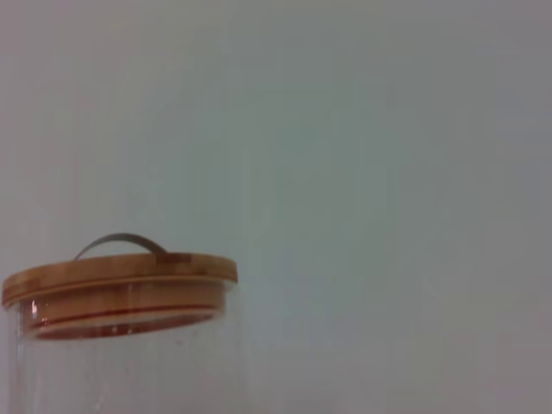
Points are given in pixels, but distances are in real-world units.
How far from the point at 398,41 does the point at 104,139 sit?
0.262 meters

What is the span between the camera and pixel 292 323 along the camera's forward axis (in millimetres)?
412

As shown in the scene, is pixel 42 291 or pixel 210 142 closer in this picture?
pixel 42 291

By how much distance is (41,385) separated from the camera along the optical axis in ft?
1.074

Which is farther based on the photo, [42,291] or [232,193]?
[232,193]

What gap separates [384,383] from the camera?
0.400 meters

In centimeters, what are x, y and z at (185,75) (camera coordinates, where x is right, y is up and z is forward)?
(-8.3, 11.5, 45.2)

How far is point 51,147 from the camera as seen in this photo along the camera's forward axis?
44.6 cm

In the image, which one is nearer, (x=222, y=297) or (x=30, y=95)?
(x=222, y=297)

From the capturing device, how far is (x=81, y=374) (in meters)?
0.319

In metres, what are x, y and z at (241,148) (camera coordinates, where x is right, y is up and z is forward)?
(-0.034, 0.050, 0.439)

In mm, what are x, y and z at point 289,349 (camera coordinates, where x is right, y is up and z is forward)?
(6, -110, 408)

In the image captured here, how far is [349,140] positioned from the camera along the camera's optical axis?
43.3 centimetres

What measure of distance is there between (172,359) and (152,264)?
0.069 metres

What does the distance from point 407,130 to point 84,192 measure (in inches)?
10.72

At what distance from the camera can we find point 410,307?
0.407 meters

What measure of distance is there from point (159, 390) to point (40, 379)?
7.4cm

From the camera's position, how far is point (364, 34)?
44.6 centimetres

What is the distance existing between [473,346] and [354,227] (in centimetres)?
12.7

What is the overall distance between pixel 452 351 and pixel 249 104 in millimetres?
256

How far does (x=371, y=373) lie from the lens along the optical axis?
15.81 inches
